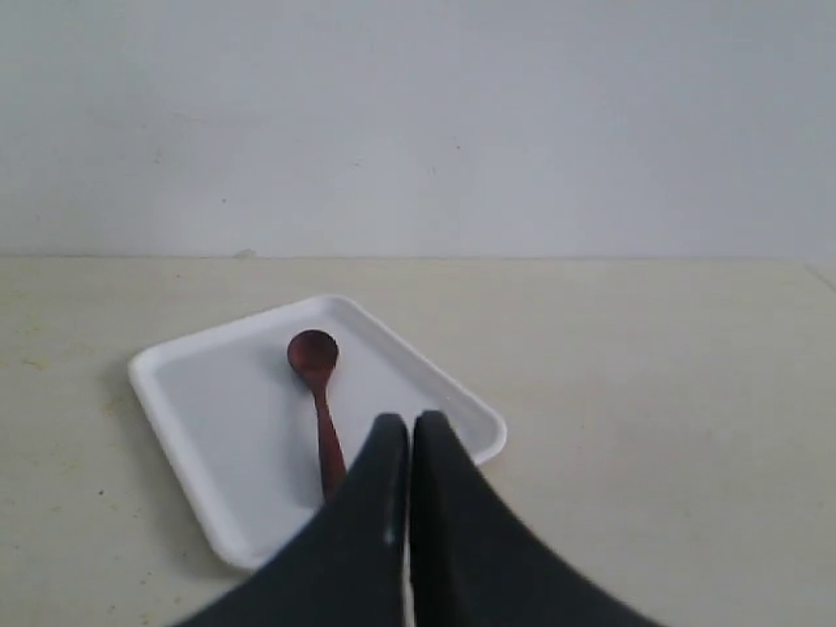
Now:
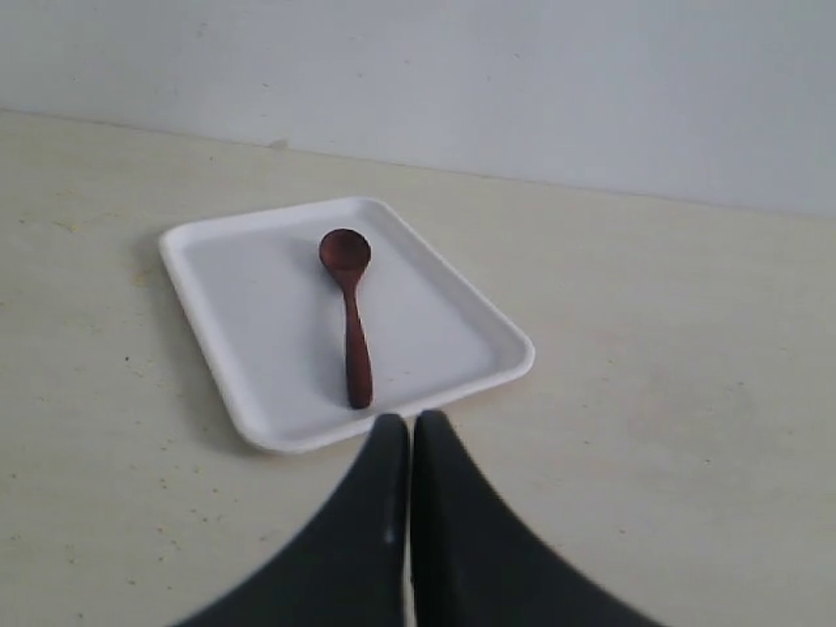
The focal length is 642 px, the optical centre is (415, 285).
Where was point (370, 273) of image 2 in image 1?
[339, 371]
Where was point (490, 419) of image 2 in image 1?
hidden
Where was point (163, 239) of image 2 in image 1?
[132, 364]
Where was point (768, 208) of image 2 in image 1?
[717, 256]
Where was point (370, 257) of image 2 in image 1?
[338, 355]
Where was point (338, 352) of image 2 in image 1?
[312, 456]
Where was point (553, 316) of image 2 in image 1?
[522, 390]
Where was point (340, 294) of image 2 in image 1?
[311, 396]
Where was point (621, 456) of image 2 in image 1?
[601, 525]
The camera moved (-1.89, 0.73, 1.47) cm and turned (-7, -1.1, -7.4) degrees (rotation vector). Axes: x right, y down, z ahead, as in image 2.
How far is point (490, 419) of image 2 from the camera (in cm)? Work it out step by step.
In image 1: hidden, so can't triangulate
Estimated depth ≈ 38.5 cm
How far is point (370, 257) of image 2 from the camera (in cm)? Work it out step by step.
In image 1: (338, 355)
Lens distortion: small
Corrected for the turn = (338, 355) rotated by (7, 1.1, 7.4) degrees = (348, 267)
Shift in x = 348 - 370 = -22 px
Pixels from centre = 348 - 415 = -67 px
Depth = (focal length × move right - pixels from centre × move ahead) / shift = (642 × (-1.89) - (-67) × 1.47) / (-22) = (-1213.38 - (-98.49)) / (-22) = -1114.89 / (-22) = 50.7 cm
